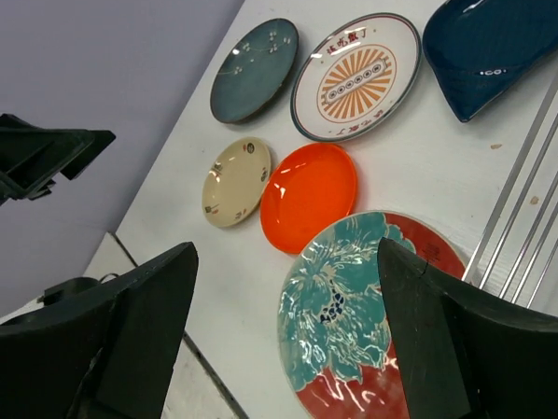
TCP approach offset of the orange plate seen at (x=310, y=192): 23 cm.
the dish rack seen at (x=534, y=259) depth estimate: 30 cm.
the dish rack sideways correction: Right by 20 cm.
